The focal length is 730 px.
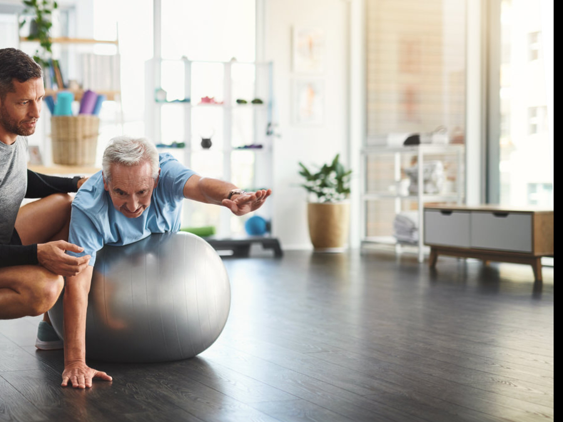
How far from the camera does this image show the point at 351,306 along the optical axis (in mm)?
3718

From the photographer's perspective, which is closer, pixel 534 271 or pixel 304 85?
pixel 534 271

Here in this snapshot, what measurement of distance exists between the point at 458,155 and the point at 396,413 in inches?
185

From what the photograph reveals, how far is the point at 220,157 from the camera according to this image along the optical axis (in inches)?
267

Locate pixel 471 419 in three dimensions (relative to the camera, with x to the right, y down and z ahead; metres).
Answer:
(0.49, 0.53, 1.89)

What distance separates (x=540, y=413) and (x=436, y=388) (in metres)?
0.32

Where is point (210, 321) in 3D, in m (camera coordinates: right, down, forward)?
(-0.24, 0.37, 2.45)

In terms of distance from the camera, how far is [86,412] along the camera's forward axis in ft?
6.22

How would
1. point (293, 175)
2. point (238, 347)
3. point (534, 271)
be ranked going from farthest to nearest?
point (293, 175) > point (534, 271) > point (238, 347)

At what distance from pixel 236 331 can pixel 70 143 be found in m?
2.14

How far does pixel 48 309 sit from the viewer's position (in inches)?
88.0

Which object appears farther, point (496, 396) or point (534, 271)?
point (534, 271)

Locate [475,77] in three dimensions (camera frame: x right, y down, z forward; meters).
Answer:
(1.78, -1.23, 6.80)

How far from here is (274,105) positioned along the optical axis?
6.74 m

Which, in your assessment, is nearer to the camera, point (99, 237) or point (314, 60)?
point (99, 237)

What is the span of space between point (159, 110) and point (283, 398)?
458 centimetres

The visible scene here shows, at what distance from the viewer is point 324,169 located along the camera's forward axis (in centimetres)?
664

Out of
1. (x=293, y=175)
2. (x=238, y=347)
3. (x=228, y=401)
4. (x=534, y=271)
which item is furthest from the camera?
(x=293, y=175)

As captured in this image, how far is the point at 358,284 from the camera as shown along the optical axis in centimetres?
456

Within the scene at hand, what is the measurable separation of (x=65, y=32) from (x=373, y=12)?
2.92 meters

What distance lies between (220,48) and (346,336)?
457cm

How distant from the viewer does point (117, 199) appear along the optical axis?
7.46ft

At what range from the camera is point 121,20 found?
6620mm
